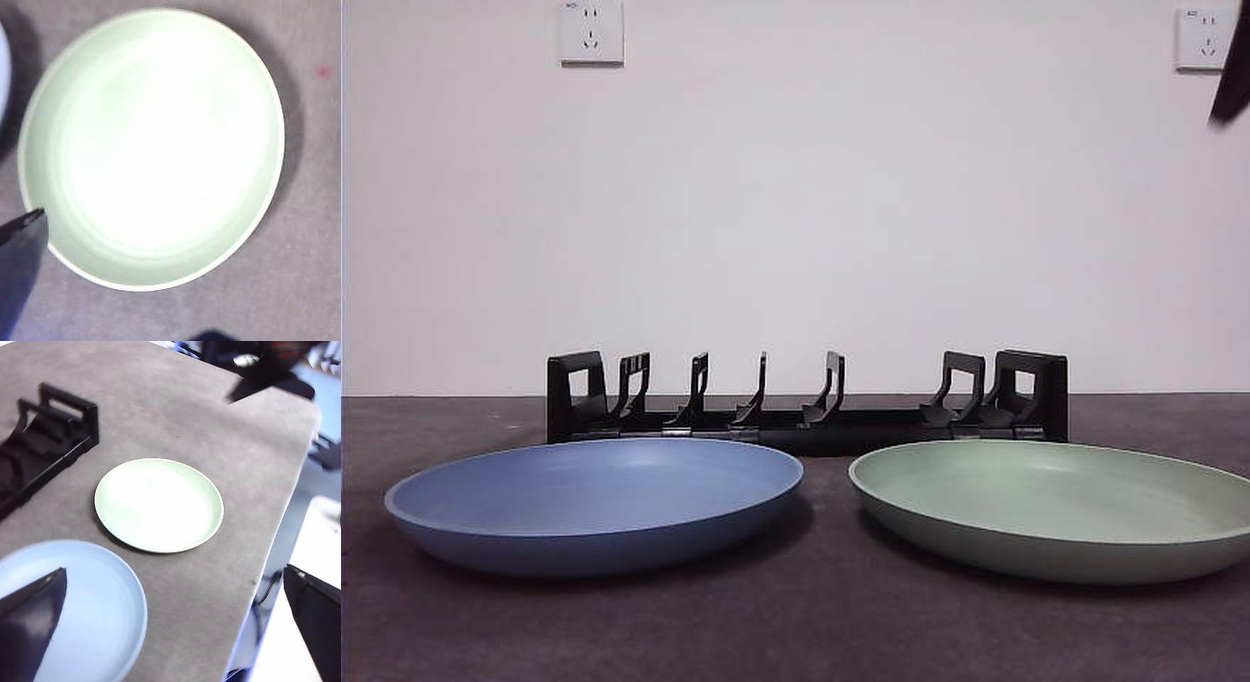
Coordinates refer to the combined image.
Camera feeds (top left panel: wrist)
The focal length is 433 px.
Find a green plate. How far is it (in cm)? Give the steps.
Position in the image: (151, 148)
Edges: (85, 32), (219, 265)
Size in the image = √((219 − 85)² + (265 − 32)²) = 269 px
Physical size ≈ 20.4 cm
Depth = focal length × physical size / size in the image = 433 × 20.4 / 269 = 32.8 cm
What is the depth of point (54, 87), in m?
0.353
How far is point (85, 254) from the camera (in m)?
0.324
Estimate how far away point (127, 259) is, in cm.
31.8
